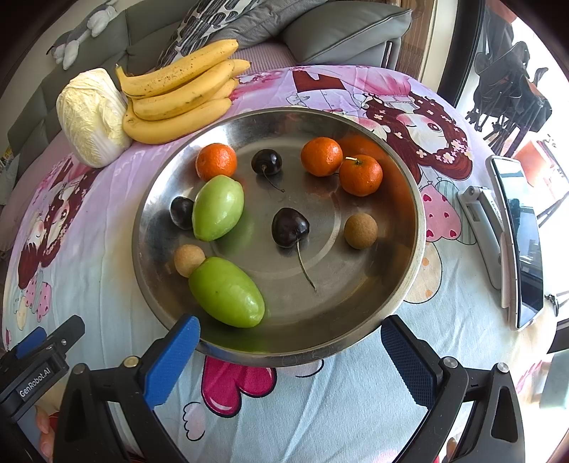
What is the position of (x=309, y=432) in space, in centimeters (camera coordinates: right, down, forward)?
(1.3, 11.8, 10.6)

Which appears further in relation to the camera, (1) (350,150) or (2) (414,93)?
(2) (414,93)

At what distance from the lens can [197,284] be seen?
129mm

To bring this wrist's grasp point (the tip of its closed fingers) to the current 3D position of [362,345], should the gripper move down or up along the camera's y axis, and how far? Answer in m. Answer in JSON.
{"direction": "down", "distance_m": 0.025}

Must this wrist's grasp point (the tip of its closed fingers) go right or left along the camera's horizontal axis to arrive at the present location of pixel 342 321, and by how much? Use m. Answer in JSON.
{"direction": "right", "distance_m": 0.032}

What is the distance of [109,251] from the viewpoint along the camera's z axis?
180 mm

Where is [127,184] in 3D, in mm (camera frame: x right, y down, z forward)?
(-209, -87, 218)

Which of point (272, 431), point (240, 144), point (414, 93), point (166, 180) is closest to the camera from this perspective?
point (272, 431)

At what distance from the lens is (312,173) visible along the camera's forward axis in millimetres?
184

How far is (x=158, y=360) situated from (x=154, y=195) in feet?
0.520

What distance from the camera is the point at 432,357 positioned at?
64 mm

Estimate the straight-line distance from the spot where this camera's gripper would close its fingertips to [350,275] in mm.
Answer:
55

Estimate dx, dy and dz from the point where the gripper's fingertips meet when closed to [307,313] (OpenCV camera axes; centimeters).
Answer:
(1.2, 0.6, 1.6)

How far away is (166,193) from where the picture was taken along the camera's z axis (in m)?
0.180

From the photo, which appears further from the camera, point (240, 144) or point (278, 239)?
point (240, 144)

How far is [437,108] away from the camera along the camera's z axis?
24.2 cm

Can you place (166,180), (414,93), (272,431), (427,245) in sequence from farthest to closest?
(414,93) → (166,180) → (427,245) → (272,431)

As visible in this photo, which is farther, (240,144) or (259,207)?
(240,144)

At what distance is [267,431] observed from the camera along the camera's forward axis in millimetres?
108

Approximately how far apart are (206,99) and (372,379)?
36.4 cm

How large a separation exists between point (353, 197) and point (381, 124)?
0.413 feet

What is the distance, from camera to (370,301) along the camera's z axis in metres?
0.130

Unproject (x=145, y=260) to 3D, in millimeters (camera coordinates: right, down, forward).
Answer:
(-111, 7, 144)

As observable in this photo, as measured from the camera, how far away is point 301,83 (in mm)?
287

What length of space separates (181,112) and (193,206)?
0.185m

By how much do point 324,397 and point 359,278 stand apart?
0.087 meters

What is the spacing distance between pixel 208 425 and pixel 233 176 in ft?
0.712
